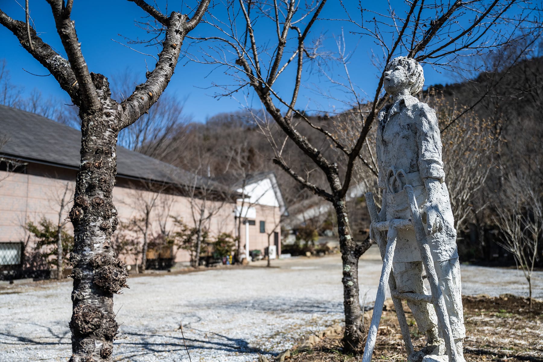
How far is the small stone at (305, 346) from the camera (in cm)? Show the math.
Edges: (297, 351), (310, 341)
True size ≈ 20.8 cm
Size in pixels = sqrt((310 - 297)^2 + (351 - 341)^2) = 16 px
Focal length ≈ 400 px
Depth = focal length * true size / size in pixels = 400 * 20.8 / 16 = 520.0 cm
